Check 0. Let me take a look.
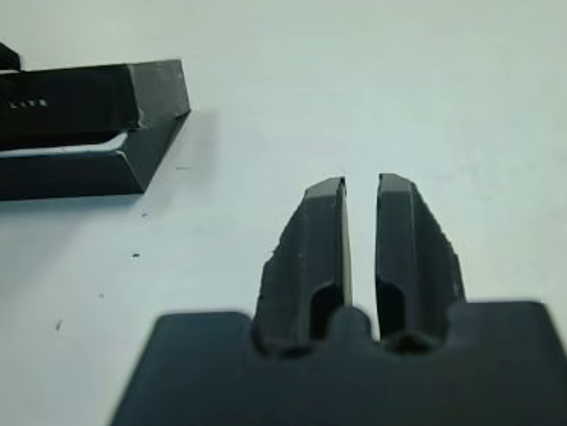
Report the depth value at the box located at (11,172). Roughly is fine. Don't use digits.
two hundred thirty-three millimetres
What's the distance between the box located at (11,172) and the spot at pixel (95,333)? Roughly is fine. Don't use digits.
one hundred millimetres
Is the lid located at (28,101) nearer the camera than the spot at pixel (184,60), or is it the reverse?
the lid located at (28,101)
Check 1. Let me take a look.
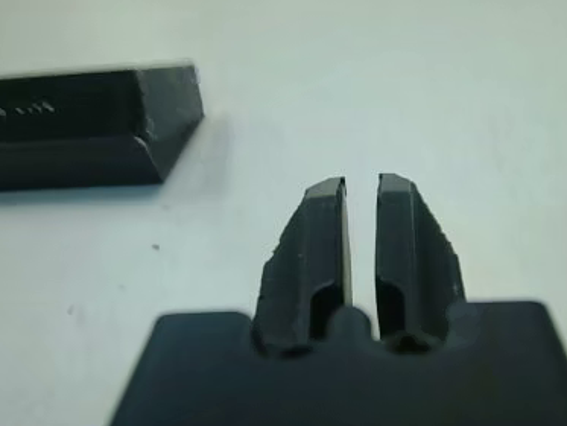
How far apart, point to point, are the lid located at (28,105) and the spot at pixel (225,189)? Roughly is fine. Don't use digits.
ninety-four millimetres
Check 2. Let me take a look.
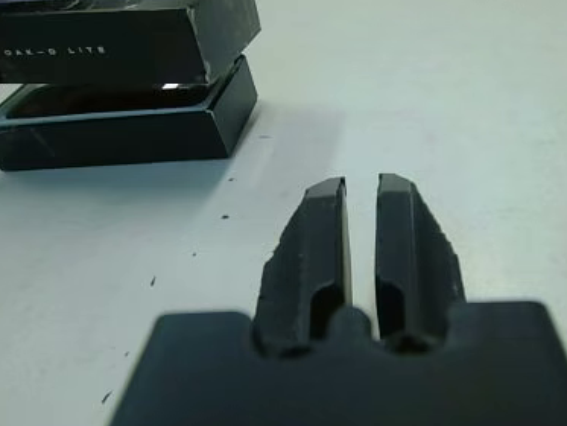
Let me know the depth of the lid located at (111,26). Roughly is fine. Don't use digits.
one hundred ninety-three millimetres
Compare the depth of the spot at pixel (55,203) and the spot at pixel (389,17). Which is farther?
the spot at pixel (389,17)
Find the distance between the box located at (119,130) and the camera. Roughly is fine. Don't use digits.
two hundred twenty-seven millimetres
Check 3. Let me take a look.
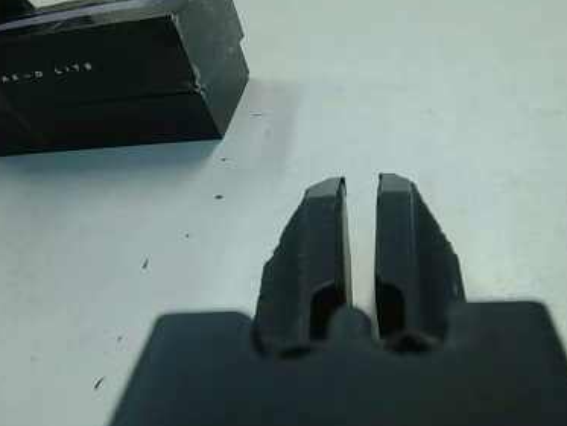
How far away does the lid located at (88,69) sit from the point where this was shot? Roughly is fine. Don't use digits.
two hundred seven millimetres
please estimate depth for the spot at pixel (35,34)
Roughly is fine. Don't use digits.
two hundred five millimetres
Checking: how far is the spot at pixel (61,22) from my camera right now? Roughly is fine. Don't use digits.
two hundred eleven millimetres
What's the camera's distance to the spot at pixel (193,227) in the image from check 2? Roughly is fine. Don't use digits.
one hundred ninety-five millimetres
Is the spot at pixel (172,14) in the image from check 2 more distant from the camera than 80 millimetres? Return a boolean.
true
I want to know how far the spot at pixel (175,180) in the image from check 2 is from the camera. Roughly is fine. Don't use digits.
two hundred twenty-two millimetres
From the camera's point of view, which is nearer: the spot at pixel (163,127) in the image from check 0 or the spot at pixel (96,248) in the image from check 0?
the spot at pixel (96,248) in the image from check 0
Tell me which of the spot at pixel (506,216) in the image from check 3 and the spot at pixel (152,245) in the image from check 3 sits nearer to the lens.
the spot at pixel (506,216) in the image from check 3
